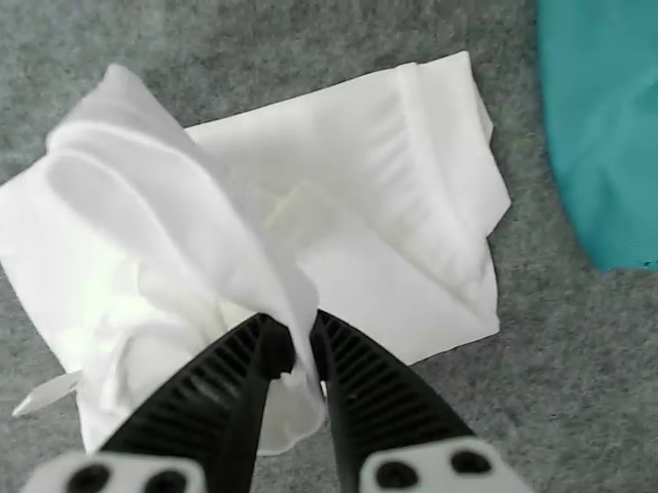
**Could you tell me how far apart the point at (485, 118) and the white shirt seen at (411, 205) really are? Reply in plain English.**
Close to 4.3 centimeters.

**How far is the point at (523, 275) from where the picture was taken? Reply in plain English.**
Estimated at 20.4 centimeters.

**Give me the depth of the white shirt seen at (411, 205). Reply in plain English.**
About 18.9 centimeters from the camera.

**Would you say the point at (205, 455) sits under 6 centimeters away from the camera?**
No

**farther from camera: the point at (435, 230) than the point at (317, 451)?**
No

